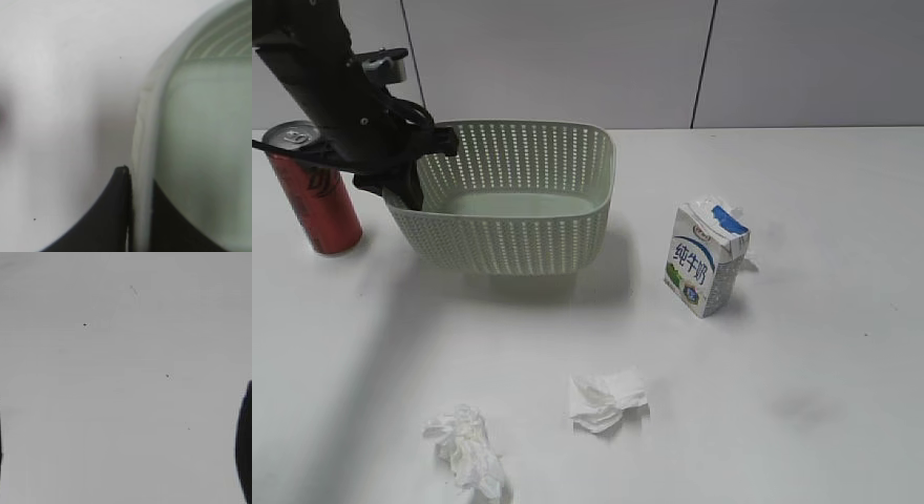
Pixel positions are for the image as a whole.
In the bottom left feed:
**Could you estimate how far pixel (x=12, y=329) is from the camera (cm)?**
Roughly 40.2 centimeters from the viewpoint.

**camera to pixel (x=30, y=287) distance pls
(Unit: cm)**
42.5 centimeters or so.

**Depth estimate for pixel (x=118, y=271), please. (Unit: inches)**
17.1 inches from the camera.

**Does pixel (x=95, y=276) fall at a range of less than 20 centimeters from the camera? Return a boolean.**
false

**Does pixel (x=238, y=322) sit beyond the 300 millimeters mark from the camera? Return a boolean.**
true

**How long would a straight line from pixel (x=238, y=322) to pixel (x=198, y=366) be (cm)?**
Estimated: 5.5 centimeters.

